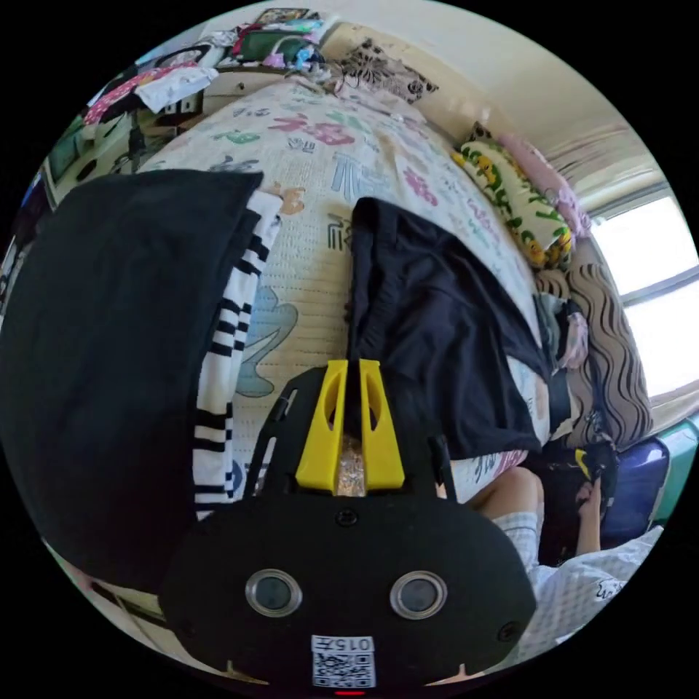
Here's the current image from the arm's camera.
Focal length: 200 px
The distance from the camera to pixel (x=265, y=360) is 20.9 cm.
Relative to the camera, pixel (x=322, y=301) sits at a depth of 25.0 cm.
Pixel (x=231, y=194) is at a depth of 10.4 cm.
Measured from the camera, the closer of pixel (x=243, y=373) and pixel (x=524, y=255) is pixel (x=243, y=373).
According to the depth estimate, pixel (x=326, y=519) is 4.5 cm from the camera.
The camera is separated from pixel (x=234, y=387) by 17.4 cm.
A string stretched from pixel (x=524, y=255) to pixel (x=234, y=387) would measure 169.3 cm.
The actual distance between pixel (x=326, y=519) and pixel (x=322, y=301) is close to 23.6 cm.
